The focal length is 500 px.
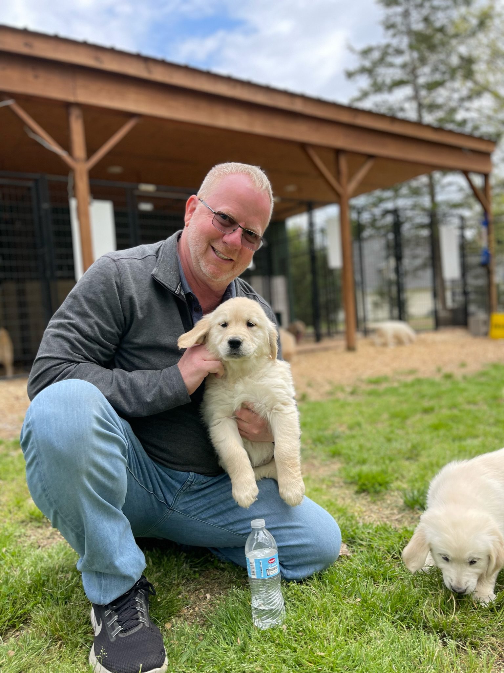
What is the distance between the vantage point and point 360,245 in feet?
40.8

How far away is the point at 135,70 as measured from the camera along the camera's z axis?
647 cm

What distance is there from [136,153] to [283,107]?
3.12 m

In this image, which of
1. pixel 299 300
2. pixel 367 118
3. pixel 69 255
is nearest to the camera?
pixel 367 118

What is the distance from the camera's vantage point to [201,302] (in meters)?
2.24

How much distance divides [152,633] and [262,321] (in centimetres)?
122

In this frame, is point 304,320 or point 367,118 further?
point 304,320

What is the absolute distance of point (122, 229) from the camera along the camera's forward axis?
10.3 m

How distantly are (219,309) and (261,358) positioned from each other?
30cm

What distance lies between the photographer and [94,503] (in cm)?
157

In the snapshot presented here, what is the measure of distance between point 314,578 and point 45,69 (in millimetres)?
6348

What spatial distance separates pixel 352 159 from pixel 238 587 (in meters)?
10.8

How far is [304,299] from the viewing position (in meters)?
19.3

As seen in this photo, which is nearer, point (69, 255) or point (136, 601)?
point (136, 601)

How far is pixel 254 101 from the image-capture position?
25.4 feet

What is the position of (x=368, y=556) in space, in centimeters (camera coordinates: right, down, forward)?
(50, 94, 215)

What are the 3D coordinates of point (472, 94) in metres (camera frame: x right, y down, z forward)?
(8.36, -9.20, 19.06)

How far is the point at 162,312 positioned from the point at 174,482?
2.21ft

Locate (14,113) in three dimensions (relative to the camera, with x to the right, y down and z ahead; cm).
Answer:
(-327, -307, 692)

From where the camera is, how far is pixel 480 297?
1541cm

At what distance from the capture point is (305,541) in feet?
6.54

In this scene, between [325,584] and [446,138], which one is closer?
[325,584]

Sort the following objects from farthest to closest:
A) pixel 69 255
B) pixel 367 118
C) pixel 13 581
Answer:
pixel 69 255
pixel 367 118
pixel 13 581
